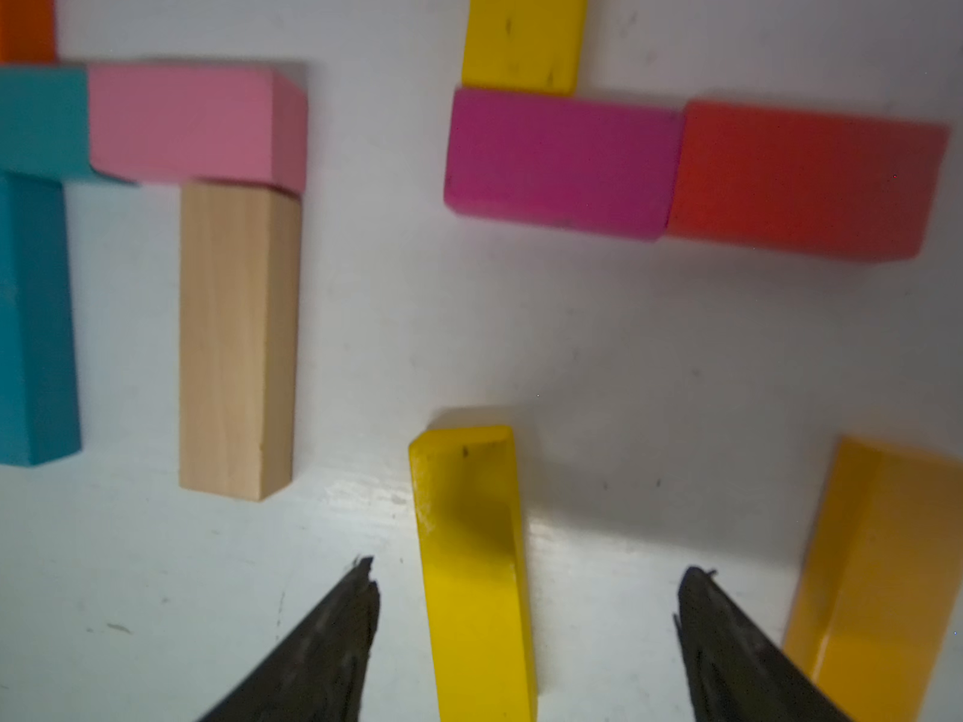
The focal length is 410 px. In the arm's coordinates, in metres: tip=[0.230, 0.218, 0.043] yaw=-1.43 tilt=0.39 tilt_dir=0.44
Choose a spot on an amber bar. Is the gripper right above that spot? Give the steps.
Amber bar: pixel (880, 563)
Where the gripper would land: (544, 519)
Error right in the picture: about 0.090 m
Error up in the picture: about 0.000 m
Picture right, in the arm's axes = (cos(yaw), sin(yaw)) = (cos(-1.43), sin(-1.43)) = (0.140, -0.990)
Picture up, in the arm's axes = (-sin(yaw), cos(yaw)) = (0.990, 0.140)
Move = error right * picture right + error up * picture up = 0.090 * (0.140, -0.990) + 0.000 * (0.990, 0.140) = (0.013, -0.089) m
Target = tip + move = (0.230, 0.218) + (0.013, -0.089) = (0.243, 0.129) m
Distance to move = sqrt(0.013^2 + (-0.089)^2) = 0.090 m
Lined up (within 0.02 m)? 0.090 >= 0.02, so no
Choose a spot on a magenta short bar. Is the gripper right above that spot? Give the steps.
Magenta short bar: pixel (555, 163)
Where the gripper would land: (544, 519)
Error right in the picture: about 0.003 m
Error up in the picture: about 0.099 m
Picture right, in the arm's axes = (cos(yaw), sin(yaw)) = (cos(-1.43), sin(-1.43)) = (0.140, -0.990)
Picture up, in the arm's axes = (-sin(yaw), cos(yaw)) = (0.990, 0.140)
Move = error right * picture right + error up * picture up = 0.003 * (0.140, -0.990) + 0.099 * (0.990, 0.140) = (0.098, 0.011) m
Target = tip + move = (0.230, 0.218) + (0.098, 0.011) = (0.328, 0.229) m
Distance to move = sqrt(0.098^2 + 0.011^2) = 0.099 m
Lined up (within 0.02 m)? 0.099 >= 0.02, so no
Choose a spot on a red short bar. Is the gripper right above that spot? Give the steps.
Red short bar: pixel (805, 181)
Where the gripper would land: (544, 519)
Error right in the picture: about 0.064 m
Error up in the picture: about 0.092 m
Picture right, in the arm's axes = (cos(yaw), sin(yaw)) = (cos(-1.43), sin(-1.43)) = (0.140, -0.990)
Picture up, in the arm's axes = (-sin(yaw), cos(yaw)) = (0.990, 0.140)
Move = error right * picture right + error up * picture up = 0.064 * (0.140, -0.990) + 0.092 * (0.990, 0.140) = (0.100, -0.050) m
Target = tip + move = (0.230, 0.218) + (0.100, -0.050) = (0.330, 0.168) m
Distance to move = sqrt(0.100^2 + (-0.050)^2) = 0.112 m
Lined up (within 0.02 m)? 0.112 >= 0.02, so no
